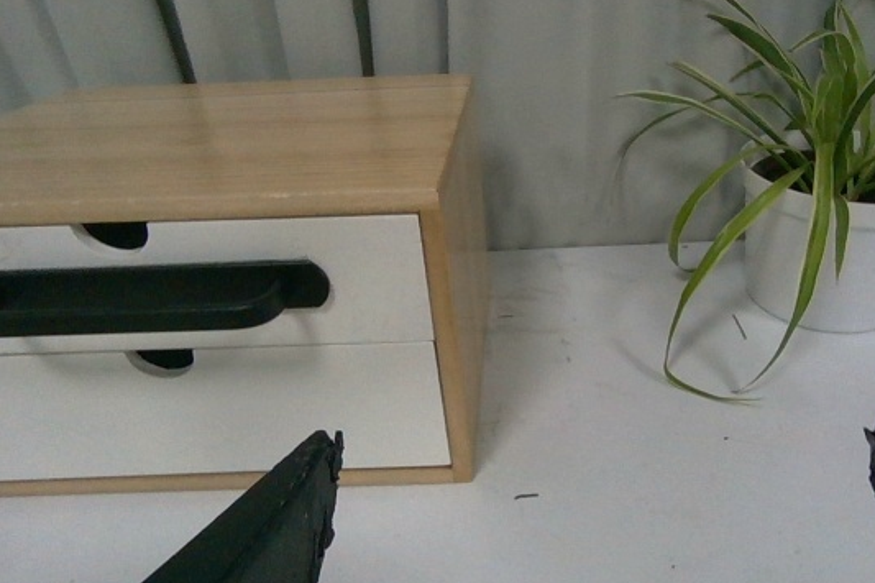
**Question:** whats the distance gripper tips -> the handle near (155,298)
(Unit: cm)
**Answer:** 30.8

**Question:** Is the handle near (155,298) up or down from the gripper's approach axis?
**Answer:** down

